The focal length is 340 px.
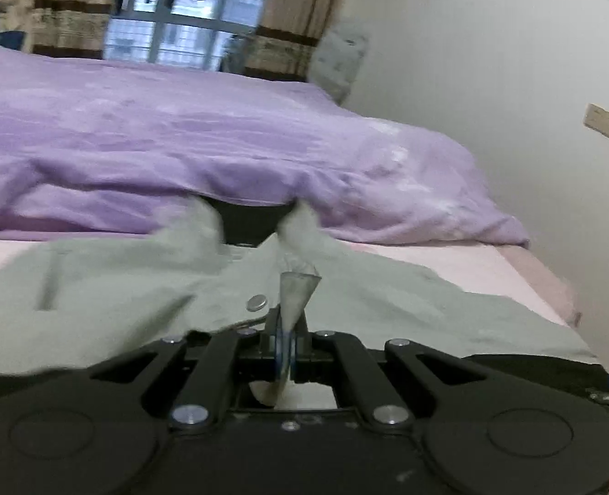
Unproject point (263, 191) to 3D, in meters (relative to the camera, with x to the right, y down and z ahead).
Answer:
(-0.052, -0.071, 0.434)

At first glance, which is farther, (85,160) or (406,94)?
(406,94)

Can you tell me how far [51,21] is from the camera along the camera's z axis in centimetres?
131.3

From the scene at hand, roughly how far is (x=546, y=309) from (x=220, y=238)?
532mm

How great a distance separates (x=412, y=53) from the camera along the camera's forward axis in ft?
5.731

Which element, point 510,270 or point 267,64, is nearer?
point 510,270

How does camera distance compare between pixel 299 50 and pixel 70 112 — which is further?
pixel 299 50

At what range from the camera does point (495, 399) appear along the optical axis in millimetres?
61

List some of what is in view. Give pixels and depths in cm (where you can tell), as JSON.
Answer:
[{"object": "large grey-green jacket", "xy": [70, 306], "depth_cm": 24.4}, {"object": "snap button", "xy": [256, 302]}, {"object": "pink sheet", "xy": [459, 257], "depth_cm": 53.9}]

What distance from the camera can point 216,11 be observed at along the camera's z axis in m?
2.756

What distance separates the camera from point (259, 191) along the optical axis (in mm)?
432

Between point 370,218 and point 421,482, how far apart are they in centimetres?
45.1

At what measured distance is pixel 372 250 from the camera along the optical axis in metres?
0.482

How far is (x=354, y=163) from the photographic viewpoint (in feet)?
1.865

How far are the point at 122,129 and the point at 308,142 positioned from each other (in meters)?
0.308

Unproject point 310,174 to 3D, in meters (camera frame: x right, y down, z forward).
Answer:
(0.009, -0.099, 0.467)

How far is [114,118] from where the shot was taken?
0.483 m

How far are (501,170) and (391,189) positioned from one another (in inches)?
43.31
